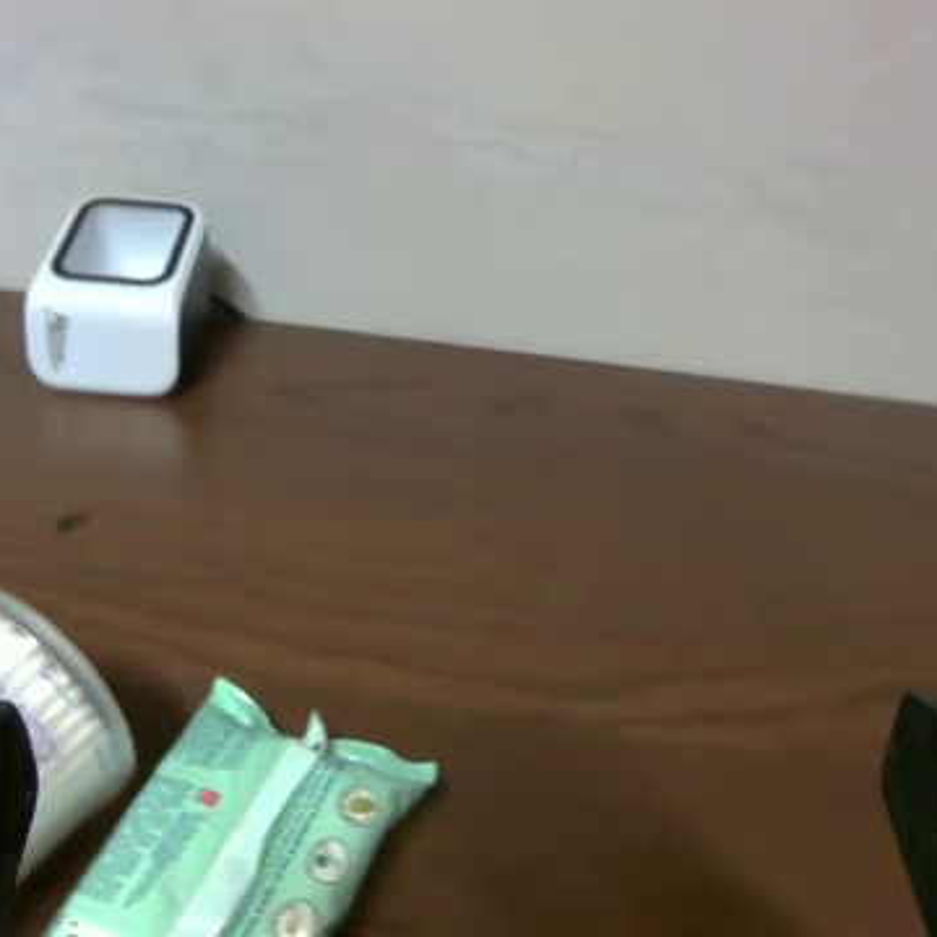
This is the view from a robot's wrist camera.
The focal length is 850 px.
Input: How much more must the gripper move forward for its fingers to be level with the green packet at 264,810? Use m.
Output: 0.108
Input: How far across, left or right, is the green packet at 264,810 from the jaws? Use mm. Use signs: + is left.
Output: 53
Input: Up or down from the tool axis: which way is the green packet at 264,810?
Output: down
